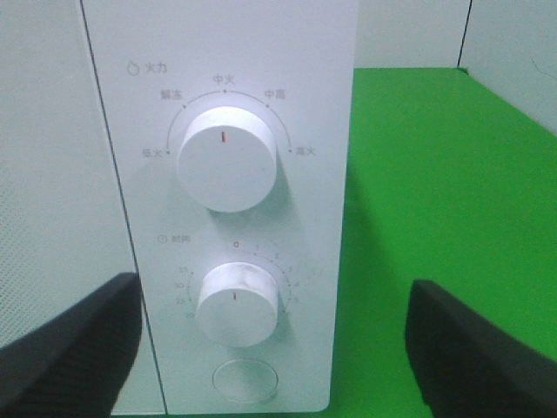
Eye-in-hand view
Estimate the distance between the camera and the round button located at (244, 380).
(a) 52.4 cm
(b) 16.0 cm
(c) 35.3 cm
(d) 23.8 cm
(d) 23.8 cm
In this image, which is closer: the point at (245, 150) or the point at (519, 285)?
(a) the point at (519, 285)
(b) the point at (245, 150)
(b) the point at (245, 150)
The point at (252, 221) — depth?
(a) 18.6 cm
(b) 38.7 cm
(a) 18.6 cm
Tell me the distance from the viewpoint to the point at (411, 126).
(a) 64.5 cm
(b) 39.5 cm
(a) 64.5 cm
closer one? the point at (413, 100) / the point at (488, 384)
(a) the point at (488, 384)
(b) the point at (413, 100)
(a) the point at (488, 384)
